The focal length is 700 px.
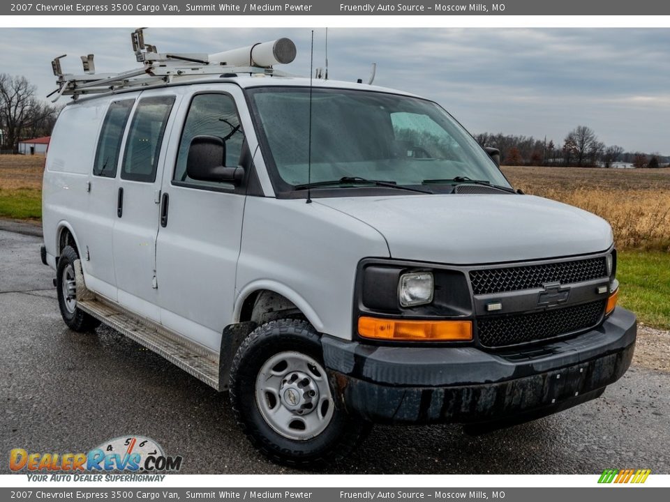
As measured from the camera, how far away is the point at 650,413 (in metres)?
4.77

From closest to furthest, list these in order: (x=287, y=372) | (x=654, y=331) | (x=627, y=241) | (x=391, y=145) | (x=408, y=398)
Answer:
(x=408, y=398) → (x=287, y=372) → (x=391, y=145) → (x=654, y=331) → (x=627, y=241)

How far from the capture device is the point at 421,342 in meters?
3.27

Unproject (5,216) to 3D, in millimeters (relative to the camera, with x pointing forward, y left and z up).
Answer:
(17156, 8017, 842)

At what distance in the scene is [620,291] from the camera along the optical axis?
8.66 meters

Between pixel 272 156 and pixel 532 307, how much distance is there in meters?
1.64

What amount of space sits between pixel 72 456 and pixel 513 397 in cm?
244

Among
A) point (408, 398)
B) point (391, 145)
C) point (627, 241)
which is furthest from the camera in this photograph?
point (627, 241)

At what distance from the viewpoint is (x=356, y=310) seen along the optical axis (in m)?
3.29

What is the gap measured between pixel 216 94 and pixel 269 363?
1833 mm

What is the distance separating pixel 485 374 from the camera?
323 centimetres

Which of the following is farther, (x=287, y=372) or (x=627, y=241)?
(x=627, y=241)

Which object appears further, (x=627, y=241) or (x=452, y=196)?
(x=627, y=241)

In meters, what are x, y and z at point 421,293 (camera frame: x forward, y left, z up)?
(3.31, -0.41, -0.20)

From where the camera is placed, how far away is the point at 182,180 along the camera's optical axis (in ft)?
15.3

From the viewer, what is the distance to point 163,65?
18.3ft

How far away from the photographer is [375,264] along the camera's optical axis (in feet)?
10.7

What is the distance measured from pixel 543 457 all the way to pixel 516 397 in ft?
3.10

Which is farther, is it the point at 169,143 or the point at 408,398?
the point at 169,143

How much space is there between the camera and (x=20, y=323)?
688cm

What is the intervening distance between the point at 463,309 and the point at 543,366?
0.50 meters

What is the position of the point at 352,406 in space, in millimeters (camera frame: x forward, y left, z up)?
(3295, -83, -727)

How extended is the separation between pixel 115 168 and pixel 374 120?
2264mm
